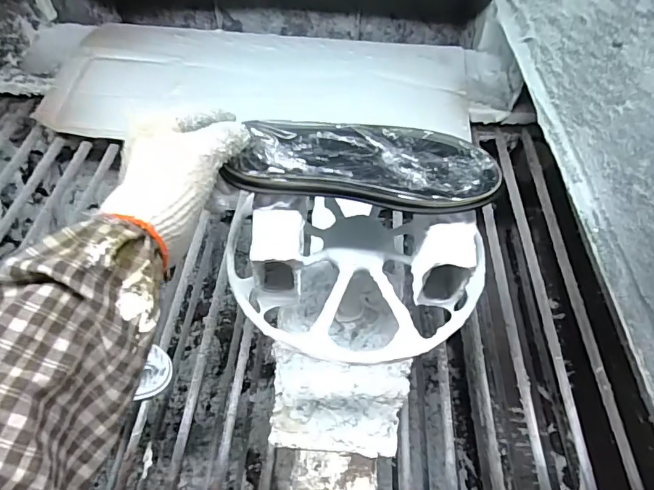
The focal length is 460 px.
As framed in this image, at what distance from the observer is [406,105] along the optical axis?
3.643 feet

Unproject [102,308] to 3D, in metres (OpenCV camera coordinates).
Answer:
(-0.134, 0.038, 0.278)

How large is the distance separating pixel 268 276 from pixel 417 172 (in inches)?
7.14

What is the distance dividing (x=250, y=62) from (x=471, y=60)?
585 mm

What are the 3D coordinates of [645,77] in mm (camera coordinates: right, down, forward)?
(437, -229, 627)

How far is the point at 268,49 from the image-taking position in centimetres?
126.4

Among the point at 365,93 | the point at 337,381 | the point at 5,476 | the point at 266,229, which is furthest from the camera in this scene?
the point at 365,93

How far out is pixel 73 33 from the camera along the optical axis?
129.6 cm

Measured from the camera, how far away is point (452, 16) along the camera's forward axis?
5.263ft

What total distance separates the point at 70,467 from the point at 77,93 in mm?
1067

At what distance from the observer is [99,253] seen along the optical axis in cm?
27.9

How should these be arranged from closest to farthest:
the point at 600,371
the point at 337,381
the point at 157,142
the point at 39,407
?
the point at 39,407 → the point at 157,142 → the point at 337,381 → the point at 600,371

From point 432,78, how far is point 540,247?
1.701 ft

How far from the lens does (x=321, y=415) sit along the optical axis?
1.964ft

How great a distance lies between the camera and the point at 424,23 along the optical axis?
64.57 inches

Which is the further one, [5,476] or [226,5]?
[226,5]

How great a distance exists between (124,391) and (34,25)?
54.21 inches

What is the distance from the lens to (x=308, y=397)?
590mm

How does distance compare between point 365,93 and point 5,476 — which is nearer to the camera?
point 5,476

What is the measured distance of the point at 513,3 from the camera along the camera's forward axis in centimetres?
111.5

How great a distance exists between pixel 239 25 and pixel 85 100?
795 mm

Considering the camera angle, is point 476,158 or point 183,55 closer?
point 476,158

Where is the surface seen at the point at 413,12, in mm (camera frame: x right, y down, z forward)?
(303, -818, 1631)
